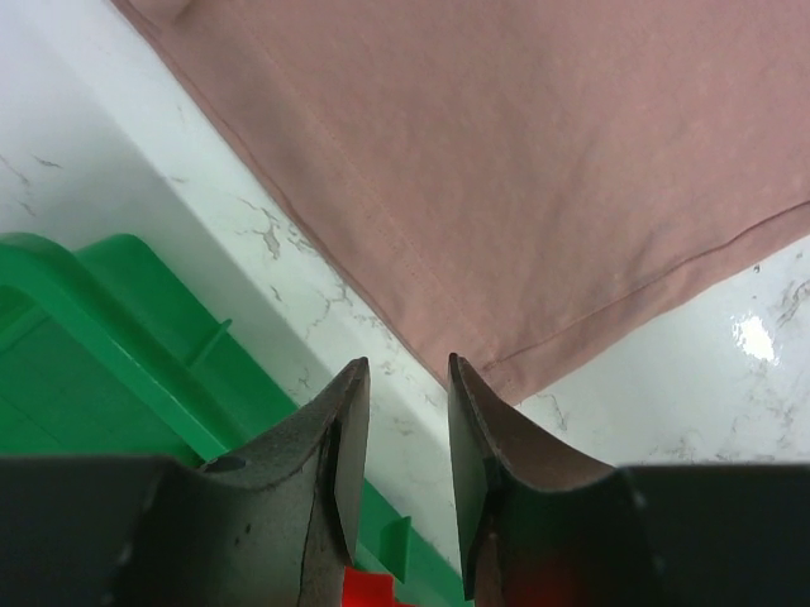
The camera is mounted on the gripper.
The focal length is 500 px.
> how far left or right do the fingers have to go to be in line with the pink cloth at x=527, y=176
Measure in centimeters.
Right: 4 centimeters.
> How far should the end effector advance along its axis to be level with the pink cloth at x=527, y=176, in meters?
About 0.06 meters.
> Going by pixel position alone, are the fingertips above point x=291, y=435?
Yes.
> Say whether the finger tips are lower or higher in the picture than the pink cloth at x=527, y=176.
Lower.
